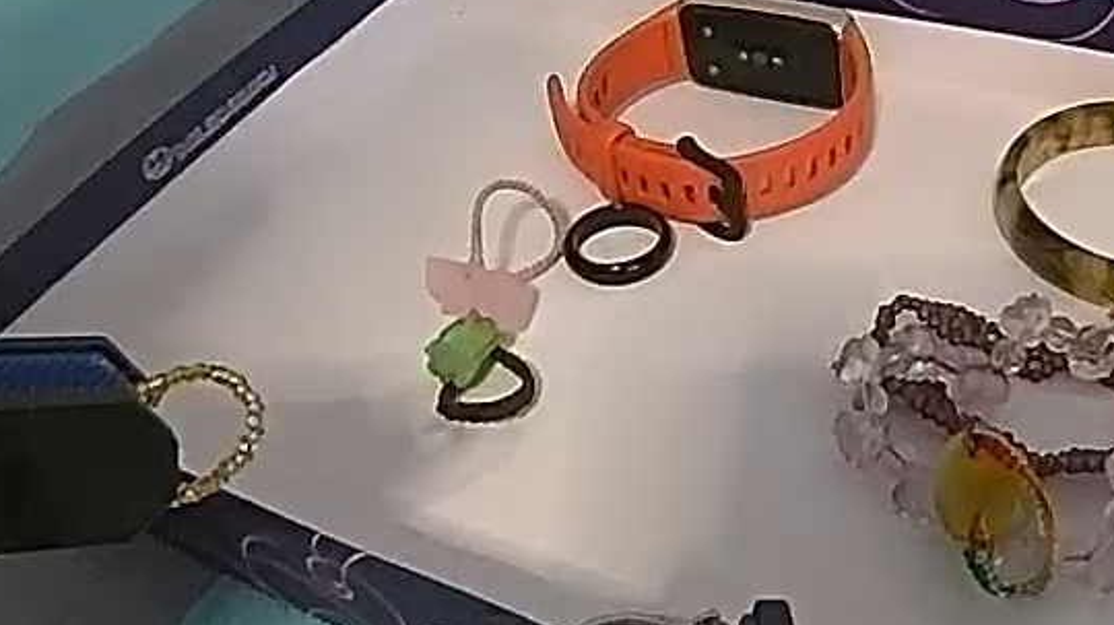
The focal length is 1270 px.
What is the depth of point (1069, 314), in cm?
22.8
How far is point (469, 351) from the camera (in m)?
0.233
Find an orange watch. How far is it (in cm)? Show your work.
Position in the image: (735, 48)
Edges: (588, 179), (863, 41)
Span in the image = √((863 − 588)² + (179 − 41)²) = 308 px
Physical span ≈ 6.8 cm
Distance from the camera = focal length × physical span / span in the image = 1270 × 6.8 / 308 = 28.0 cm
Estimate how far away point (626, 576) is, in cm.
20.0
